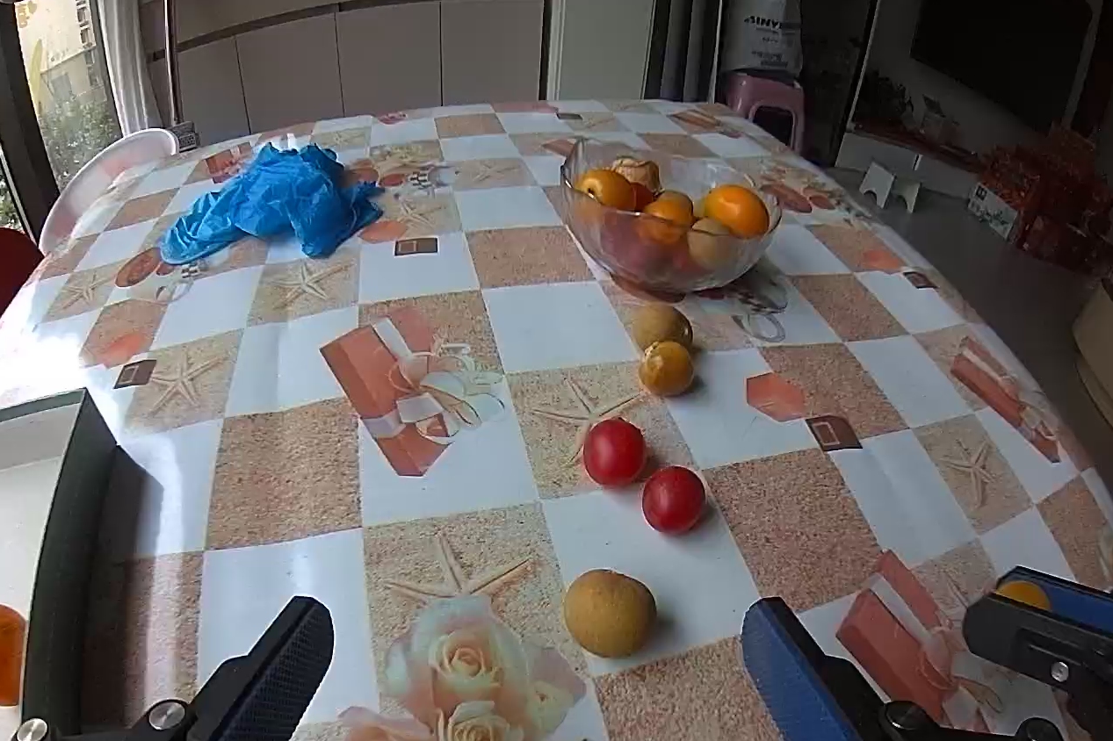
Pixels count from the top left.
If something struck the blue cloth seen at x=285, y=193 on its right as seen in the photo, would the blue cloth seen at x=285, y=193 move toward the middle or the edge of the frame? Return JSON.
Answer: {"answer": "the edge"}
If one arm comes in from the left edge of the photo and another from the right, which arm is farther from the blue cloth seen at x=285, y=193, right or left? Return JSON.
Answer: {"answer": "right"}
